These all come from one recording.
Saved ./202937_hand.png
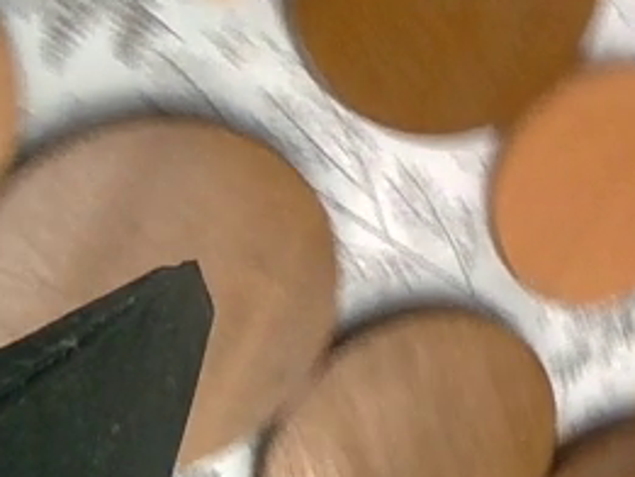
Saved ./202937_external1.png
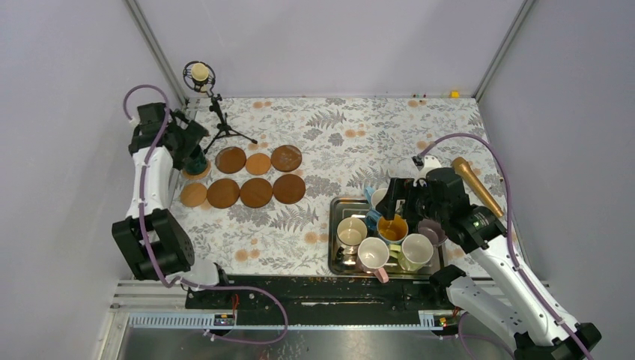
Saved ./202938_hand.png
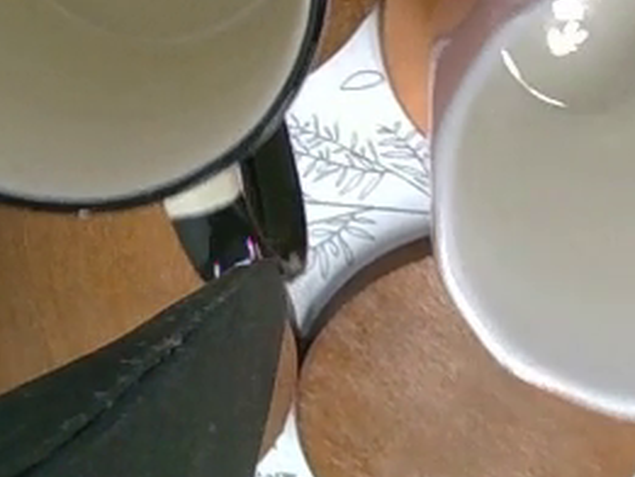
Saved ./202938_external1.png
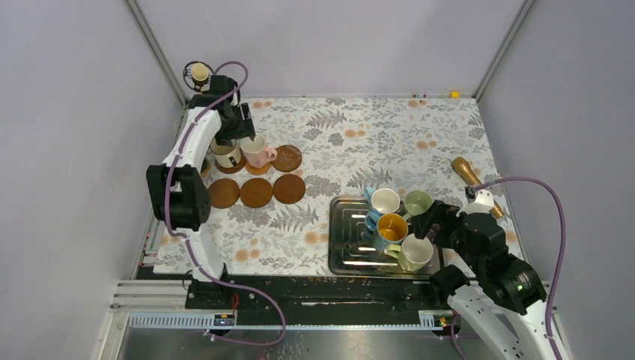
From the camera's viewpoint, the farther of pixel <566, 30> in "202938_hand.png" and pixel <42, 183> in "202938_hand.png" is pixel <566, 30> in "202938_hand.png".
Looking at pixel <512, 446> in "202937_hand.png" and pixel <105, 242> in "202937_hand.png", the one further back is pixel <512, 446> in "202937_hand.png".
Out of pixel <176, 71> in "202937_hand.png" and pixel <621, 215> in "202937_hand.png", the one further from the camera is pixel <621, 215> in "202937_hand.png".
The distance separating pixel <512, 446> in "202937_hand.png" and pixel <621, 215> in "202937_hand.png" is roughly 9 centimetres.
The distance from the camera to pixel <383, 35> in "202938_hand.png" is 27 centimetres.
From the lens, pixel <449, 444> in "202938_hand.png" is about 32 centimetres away.
